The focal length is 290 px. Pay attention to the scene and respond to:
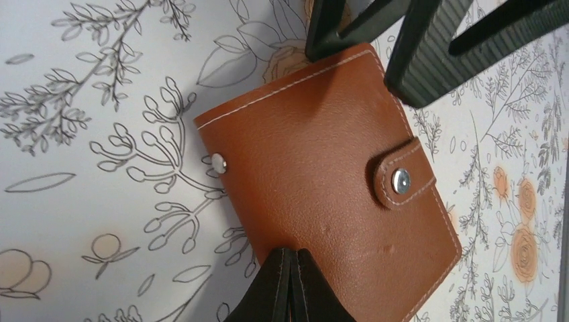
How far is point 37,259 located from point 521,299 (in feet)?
0.86

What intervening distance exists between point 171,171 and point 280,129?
0.04 m

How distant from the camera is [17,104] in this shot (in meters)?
0.07

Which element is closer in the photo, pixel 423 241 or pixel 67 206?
pixel 67 206

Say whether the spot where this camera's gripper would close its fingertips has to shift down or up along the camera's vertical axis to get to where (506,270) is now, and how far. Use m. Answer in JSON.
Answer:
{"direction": "down", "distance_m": 0.038}

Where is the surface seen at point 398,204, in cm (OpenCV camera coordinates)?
(4.2, 1.7, 10.7)

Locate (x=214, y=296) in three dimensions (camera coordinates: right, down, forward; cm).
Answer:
(-2.3, 4.4, 9.4)

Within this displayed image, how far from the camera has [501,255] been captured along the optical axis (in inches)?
7.36

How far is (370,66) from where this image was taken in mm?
111

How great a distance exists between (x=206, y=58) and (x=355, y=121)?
5.7 cm

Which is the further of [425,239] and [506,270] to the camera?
[506,270]

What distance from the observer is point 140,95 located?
0.09 metres

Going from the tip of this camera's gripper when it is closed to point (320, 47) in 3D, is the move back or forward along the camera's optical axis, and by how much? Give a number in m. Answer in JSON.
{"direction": "forward", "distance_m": 0.021}

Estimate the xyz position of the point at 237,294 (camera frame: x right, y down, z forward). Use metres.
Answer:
(-0.016, 0.045, 0.097)

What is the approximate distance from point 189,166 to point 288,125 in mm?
34

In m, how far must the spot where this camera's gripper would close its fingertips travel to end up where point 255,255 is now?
0.01

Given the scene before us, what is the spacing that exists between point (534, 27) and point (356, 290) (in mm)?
94

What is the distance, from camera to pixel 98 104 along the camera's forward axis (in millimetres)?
83

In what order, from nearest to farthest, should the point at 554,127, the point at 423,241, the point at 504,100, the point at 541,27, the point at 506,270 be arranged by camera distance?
the point at 541,27
the point at 423,241
the point at 506,270
the point at 504,100
the point at 554,127

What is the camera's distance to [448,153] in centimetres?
16.8

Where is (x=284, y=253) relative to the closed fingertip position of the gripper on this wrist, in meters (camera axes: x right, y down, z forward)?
(-0.002, -0.006, -0.007)

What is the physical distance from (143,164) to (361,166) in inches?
2.85

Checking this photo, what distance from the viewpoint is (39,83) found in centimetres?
7.6

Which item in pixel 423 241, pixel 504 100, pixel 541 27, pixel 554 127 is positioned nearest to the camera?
pixel 541 27

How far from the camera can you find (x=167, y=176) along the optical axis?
9.0 centimetres

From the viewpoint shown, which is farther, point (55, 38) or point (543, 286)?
point (543, 286)

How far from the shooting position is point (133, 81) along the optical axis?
88 mm
